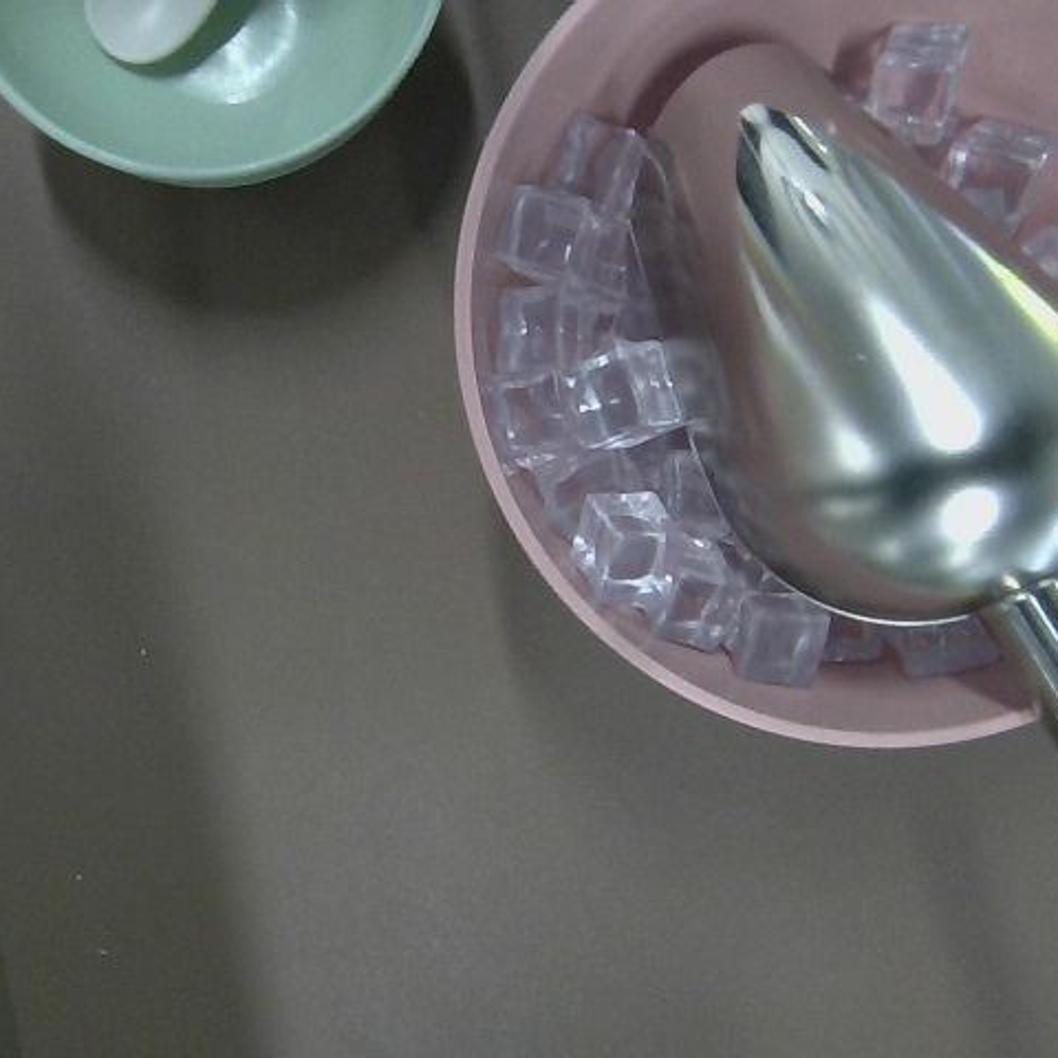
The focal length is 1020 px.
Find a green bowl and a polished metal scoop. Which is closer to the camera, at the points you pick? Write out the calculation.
Green bowl: pixel (276, 78), depth ≈ 31.4 cm
Polished metal scoop: pixel (893, 384), depth ≈ 23.3 cm
Comparison: 23.3 < 31.4
Closer to the camera: polished metal scoop
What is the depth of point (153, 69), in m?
0.311
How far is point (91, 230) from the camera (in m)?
0.320
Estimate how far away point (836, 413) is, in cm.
23.9
